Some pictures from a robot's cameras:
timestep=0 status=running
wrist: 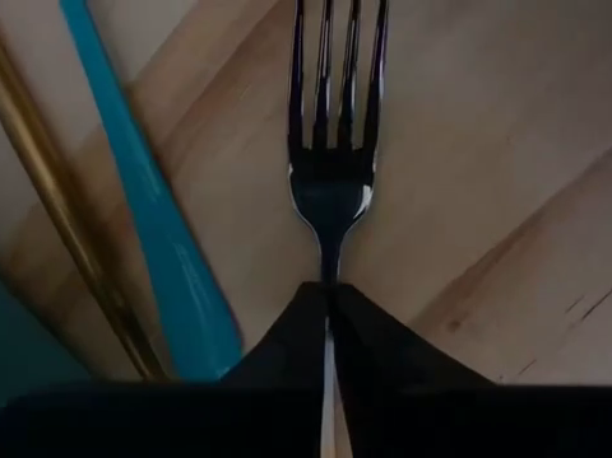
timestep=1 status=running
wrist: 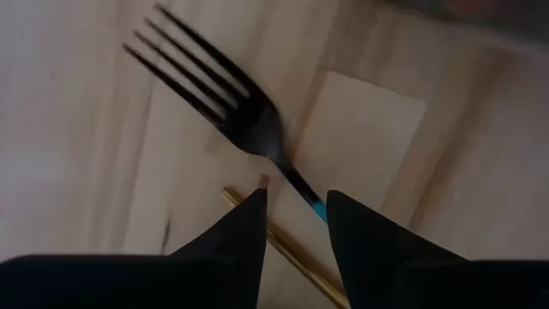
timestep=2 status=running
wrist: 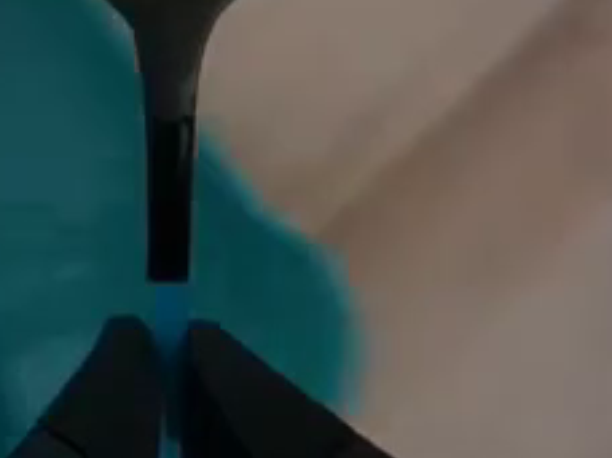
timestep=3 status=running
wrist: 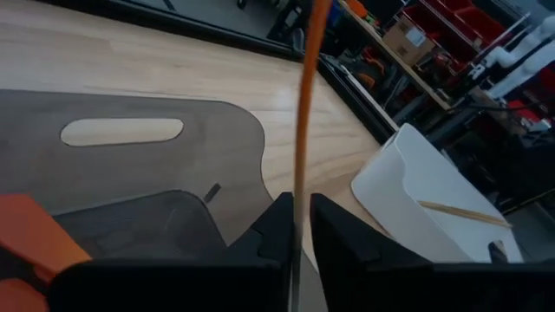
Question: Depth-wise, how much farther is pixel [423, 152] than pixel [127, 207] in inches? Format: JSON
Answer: {"value_in": 8.1}

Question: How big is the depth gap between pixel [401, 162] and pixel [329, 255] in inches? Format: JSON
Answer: {"value_in": 8.7}

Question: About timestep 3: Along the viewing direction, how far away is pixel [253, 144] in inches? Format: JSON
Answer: {"value_in": 11.7}

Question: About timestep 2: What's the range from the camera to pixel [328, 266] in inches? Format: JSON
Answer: {"value_in": 9.2}

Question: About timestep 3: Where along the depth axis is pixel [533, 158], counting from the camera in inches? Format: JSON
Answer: {"value_in": 15.0}

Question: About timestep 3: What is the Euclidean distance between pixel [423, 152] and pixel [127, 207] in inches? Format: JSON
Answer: {"value_in": 14.2}

